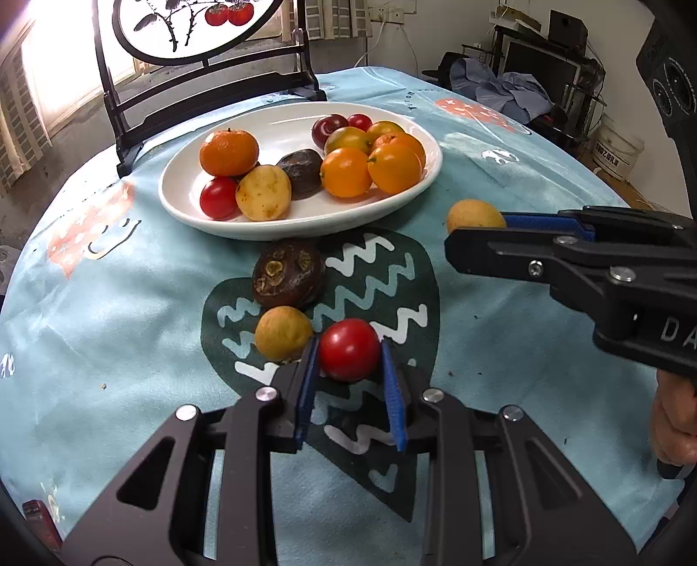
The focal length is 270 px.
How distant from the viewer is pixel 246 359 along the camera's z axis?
0.130 m

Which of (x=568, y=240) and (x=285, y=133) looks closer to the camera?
(x=568, y=240)

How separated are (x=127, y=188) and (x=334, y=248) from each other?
28.8 cm

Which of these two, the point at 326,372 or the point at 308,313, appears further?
the point at 308,313

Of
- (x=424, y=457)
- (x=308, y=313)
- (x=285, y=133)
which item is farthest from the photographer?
(x=285, y=133)

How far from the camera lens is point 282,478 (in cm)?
9.2

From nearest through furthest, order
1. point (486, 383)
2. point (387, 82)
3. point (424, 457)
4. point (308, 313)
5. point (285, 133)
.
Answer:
point (424, 457)
point (486, 383)
point (308, 313)
point (285, 133)
point (387, 82)

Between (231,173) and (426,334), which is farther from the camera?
(231,173)

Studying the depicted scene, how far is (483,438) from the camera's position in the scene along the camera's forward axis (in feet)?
0.202

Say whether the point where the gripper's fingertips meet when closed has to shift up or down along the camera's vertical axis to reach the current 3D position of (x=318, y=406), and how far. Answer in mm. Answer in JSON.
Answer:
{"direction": "down", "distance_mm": 27}

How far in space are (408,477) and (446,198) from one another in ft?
0.663

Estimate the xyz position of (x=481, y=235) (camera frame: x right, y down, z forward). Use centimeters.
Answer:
(4.8, -1.5, 8.8)

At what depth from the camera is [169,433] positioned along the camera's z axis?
0.053 meters

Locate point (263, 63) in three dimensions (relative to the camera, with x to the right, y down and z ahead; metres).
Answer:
(-0.326, -0.818, 0.748)

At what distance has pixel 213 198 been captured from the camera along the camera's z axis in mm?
165

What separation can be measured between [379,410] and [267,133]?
307mm

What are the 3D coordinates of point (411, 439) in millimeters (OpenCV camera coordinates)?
(18, 47, 65)

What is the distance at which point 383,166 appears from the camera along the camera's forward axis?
15.8 cm

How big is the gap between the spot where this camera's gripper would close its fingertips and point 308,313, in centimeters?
3.1

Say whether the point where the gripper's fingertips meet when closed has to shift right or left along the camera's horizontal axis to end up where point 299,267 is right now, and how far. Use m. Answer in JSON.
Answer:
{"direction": "left", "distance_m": 0.025}

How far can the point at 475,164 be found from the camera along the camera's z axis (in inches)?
9.18

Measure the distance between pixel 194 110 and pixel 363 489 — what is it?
0.513m

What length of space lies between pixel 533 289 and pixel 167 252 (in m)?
0.268

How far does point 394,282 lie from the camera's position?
0.159 m

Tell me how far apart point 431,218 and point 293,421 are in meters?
0.167

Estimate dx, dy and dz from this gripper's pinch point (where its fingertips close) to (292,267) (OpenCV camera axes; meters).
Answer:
(-0.029, -0.039, 0.008)

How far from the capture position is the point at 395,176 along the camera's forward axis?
16.1cm
